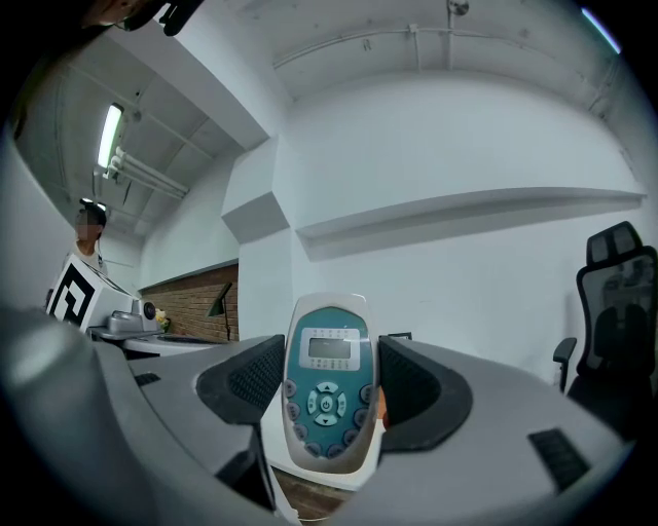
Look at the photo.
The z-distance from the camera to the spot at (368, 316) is 9.3 cm.
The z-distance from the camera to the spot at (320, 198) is 79.2 cm.
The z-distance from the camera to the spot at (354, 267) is 82.6 cm.
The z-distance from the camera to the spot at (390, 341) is 8.1 cm.
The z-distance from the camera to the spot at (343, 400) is 6.6 cm.
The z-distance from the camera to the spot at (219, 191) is 131.4 cm.
